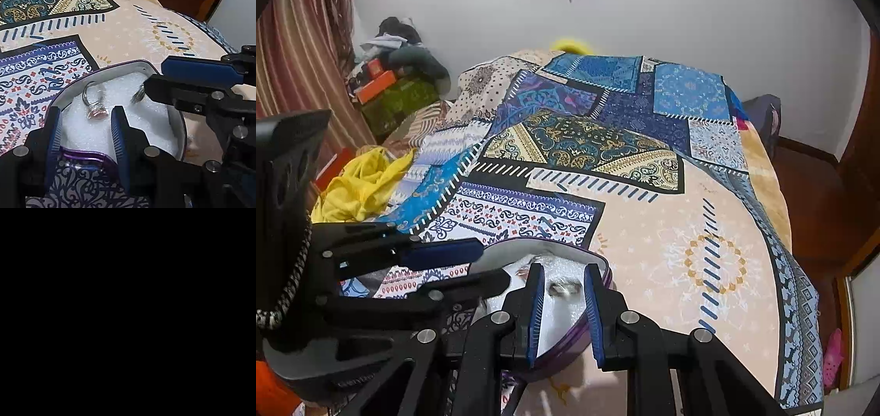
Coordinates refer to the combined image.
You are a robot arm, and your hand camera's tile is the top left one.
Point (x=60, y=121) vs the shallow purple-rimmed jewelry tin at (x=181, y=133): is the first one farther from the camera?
no
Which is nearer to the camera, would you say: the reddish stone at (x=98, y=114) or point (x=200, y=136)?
the reddish stone at (x=98, y=114)
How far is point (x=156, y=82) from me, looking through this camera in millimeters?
about 124 mm
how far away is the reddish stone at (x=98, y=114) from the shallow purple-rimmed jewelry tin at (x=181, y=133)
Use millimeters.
about 62 mm
